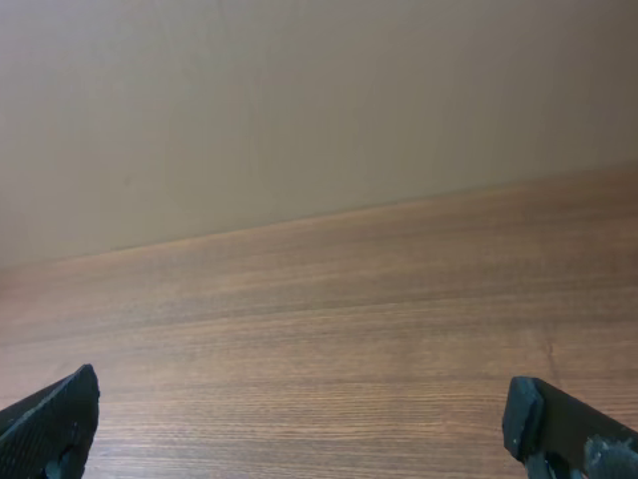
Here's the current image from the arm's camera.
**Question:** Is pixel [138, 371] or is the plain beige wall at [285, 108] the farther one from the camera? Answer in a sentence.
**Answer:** As for pixel [138, 371] and the plain beige wall at [285, 108], the farther away is the plain beige wall at [285, 108].

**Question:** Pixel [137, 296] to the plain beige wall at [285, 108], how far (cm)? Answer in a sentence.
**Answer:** Measured in 3D, the distance from pixel [137, 296] to the plain beige wall at [285, 108] is 32.2 cm.

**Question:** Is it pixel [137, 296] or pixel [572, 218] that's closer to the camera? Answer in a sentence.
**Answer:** Weighing pixel [137, 296] against pixel [572, 218] for camera distance, the nearer is pixel [572, 218].

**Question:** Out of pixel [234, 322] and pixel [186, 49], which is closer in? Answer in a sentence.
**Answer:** Looking at pixel [234, 322] and pixel [186, 49], the camera sits closer to pixel [234, 322].

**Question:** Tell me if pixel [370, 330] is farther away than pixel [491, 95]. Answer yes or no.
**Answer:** No

